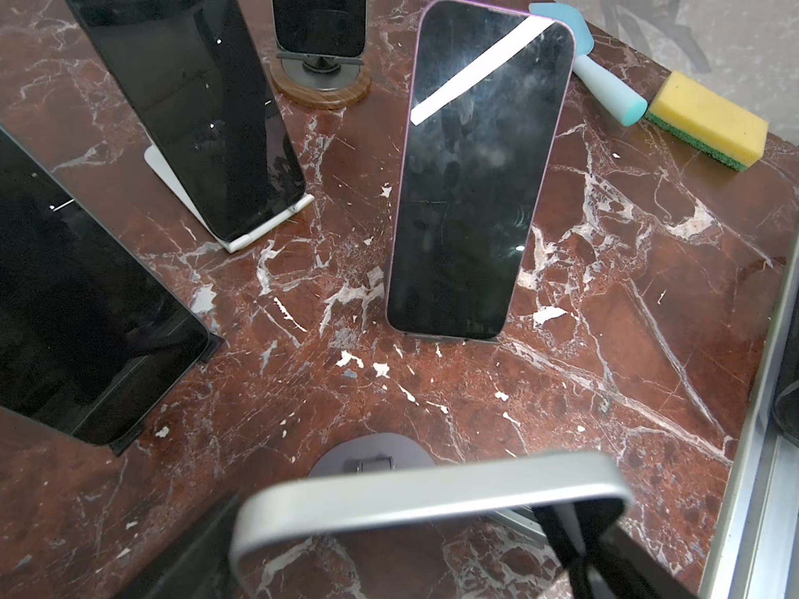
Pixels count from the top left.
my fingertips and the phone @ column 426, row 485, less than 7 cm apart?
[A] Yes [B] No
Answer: A
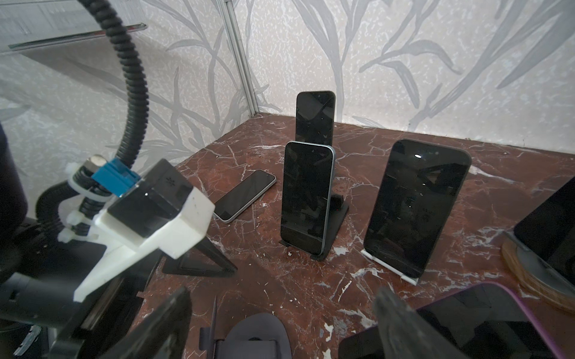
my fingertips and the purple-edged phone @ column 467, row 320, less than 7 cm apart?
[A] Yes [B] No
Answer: B
